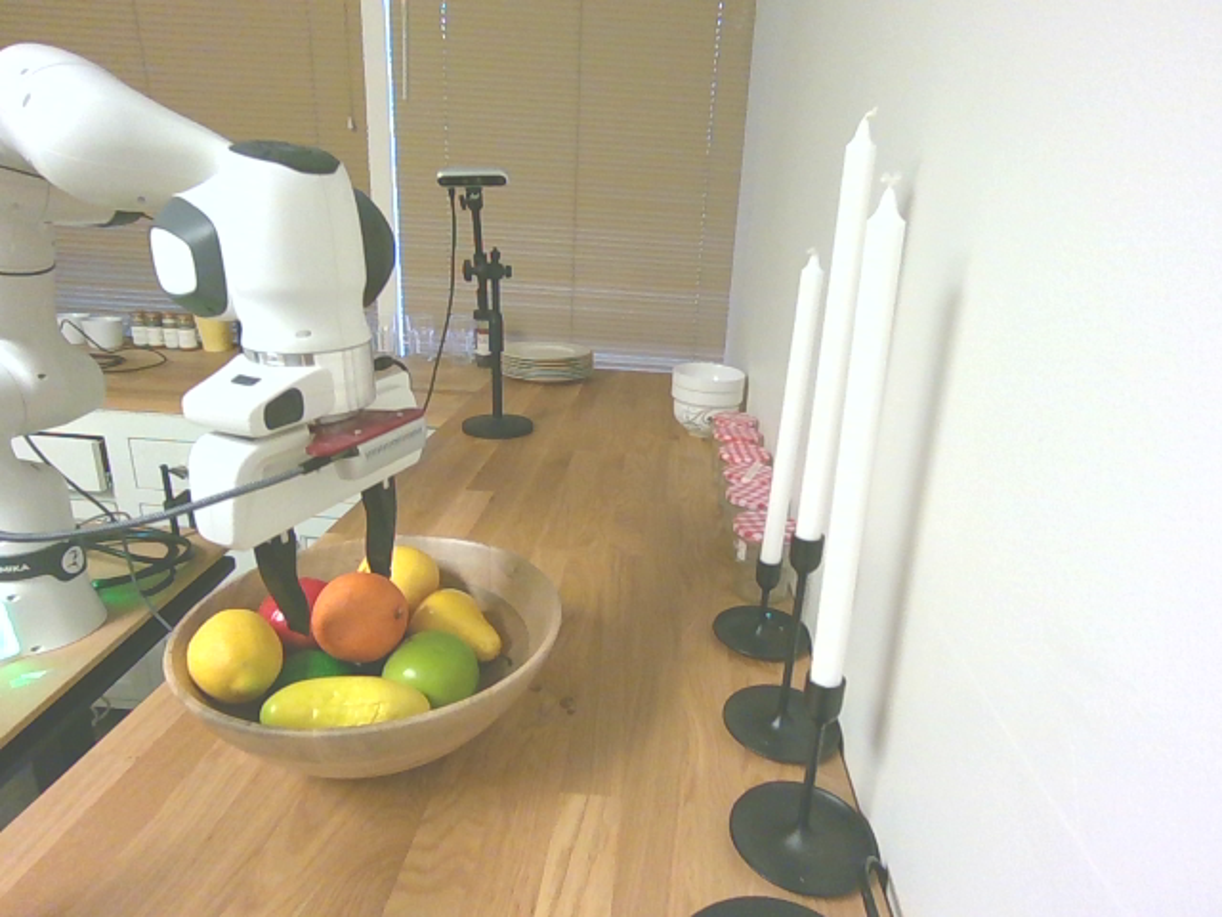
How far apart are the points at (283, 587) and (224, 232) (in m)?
0.253
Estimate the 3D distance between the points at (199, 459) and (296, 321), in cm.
10.9
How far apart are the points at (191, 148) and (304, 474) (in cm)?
34.0
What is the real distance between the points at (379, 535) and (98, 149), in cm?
39.8
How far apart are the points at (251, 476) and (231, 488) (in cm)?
1.7
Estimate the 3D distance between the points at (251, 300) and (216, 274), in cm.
3.6
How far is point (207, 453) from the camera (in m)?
0.486
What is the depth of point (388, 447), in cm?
61.5
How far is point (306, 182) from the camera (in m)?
0.477
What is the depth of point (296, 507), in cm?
53.8
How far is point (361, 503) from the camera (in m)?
0.630
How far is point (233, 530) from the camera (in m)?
0.492
